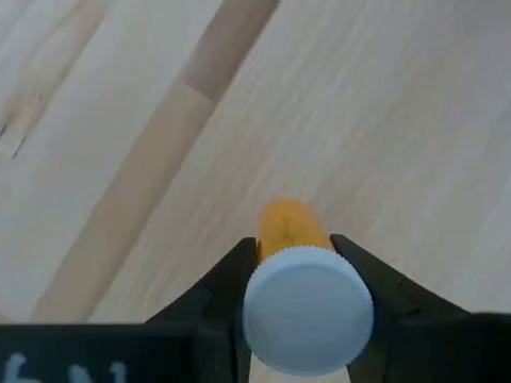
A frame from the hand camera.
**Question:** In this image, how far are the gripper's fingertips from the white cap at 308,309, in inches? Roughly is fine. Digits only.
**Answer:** 2

